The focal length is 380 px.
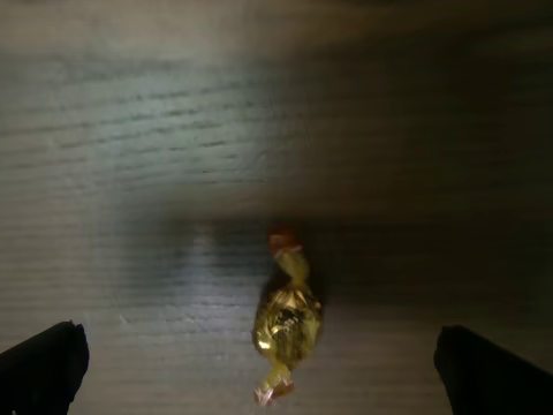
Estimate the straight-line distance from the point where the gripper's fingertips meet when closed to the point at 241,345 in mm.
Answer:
35

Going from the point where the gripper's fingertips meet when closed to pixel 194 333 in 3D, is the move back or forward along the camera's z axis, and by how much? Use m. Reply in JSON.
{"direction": "forward", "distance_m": 0.029}

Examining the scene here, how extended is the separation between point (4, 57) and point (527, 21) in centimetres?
14.1

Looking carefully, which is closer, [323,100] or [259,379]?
[323,100]

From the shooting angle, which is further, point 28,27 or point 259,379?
point 259,379

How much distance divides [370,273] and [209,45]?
83 mm

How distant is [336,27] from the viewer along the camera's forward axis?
0.100 meters

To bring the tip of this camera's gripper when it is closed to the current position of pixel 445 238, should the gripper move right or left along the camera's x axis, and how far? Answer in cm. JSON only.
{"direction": "right", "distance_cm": 5.5}

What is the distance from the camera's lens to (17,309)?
0.125m

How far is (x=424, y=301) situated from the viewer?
12.4 cm

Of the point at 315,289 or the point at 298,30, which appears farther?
the point at 315,289

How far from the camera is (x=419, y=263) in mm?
120

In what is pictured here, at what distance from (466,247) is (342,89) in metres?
0.062

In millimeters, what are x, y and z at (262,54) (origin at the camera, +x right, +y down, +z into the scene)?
(-4, -41, 102)

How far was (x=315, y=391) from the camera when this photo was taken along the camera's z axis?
13.5cm

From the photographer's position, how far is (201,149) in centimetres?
11.0

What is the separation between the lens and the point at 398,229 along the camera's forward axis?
0.117m

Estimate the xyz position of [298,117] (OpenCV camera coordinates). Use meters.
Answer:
(0.006, -0.025, 0.107)

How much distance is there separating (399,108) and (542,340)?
94 mm

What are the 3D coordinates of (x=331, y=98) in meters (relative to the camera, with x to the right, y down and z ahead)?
(0.015, -0.030, 0.106)

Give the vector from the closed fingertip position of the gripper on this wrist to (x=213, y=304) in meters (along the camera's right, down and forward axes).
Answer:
(-0.018, 0.001, 0.025)

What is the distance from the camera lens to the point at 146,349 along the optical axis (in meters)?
0.130

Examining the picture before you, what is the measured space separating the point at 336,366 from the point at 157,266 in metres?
0.071

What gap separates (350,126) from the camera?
108 mm
